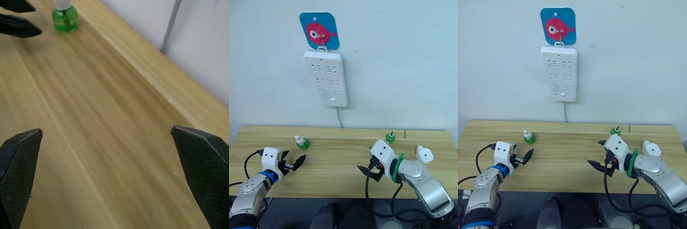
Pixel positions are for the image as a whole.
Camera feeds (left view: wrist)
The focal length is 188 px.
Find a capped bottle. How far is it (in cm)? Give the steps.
Pixel: (65, 16)
Endpoints: (52, 16), (78, 16)
Size in the image = 78 - 52 = 26 px
Physical size ≈ 4.7 cm
Depth = focal length · physical size / size in the image = 188 · 4.7 / 26 = 34.0 cm
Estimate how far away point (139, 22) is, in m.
0.331
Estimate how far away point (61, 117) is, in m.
0.245
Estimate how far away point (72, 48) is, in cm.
31.9
